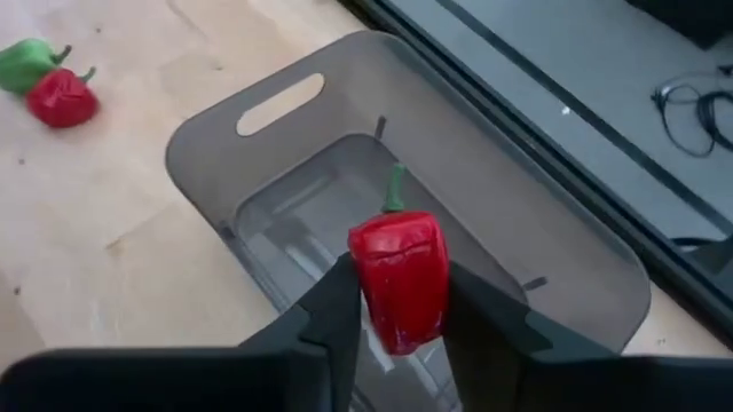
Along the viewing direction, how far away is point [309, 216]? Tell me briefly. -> Point [309, 216] sits 9.4 inches from the camera.
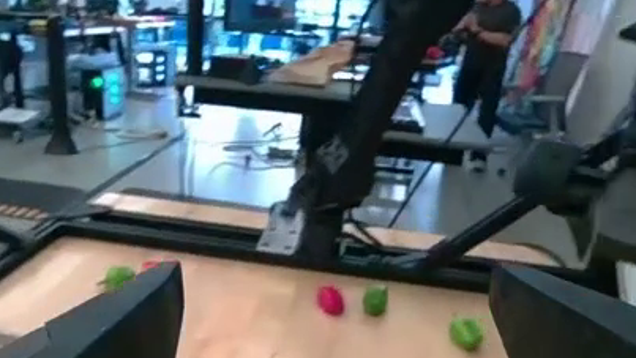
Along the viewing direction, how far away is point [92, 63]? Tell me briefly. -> Point [92, 63] sits 178.9 inches from the camera.
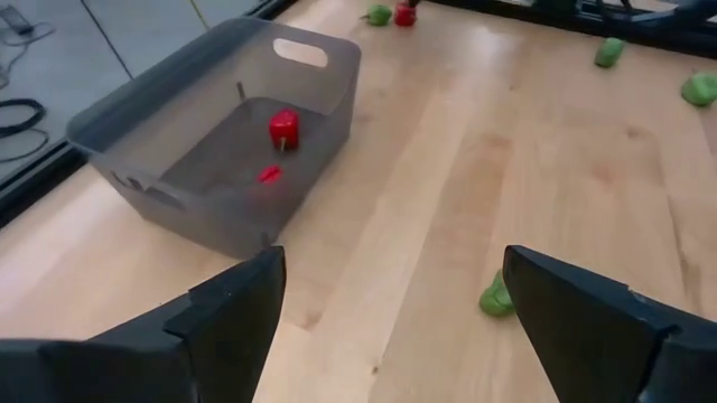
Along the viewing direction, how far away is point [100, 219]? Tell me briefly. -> Point [100, 219] sits 11.1 inches from the camera.
